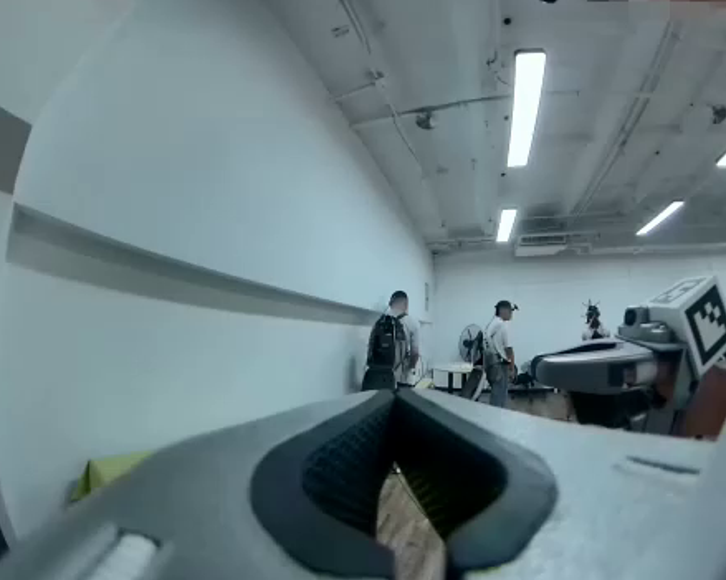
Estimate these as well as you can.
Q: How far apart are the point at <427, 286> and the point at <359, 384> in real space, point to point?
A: 109.8 inches
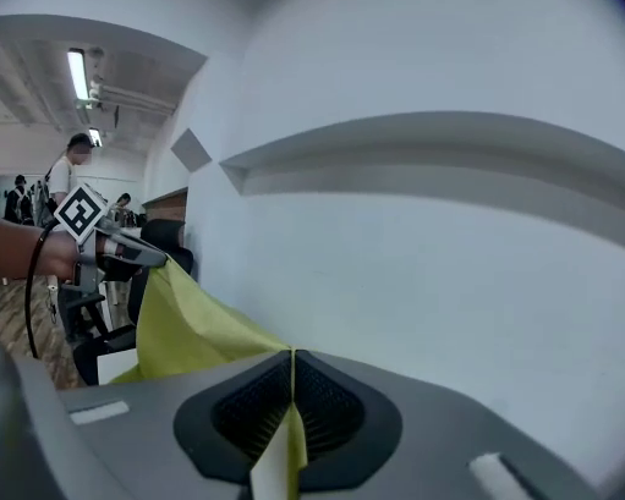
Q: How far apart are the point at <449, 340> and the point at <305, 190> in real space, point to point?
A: 25.8 inches
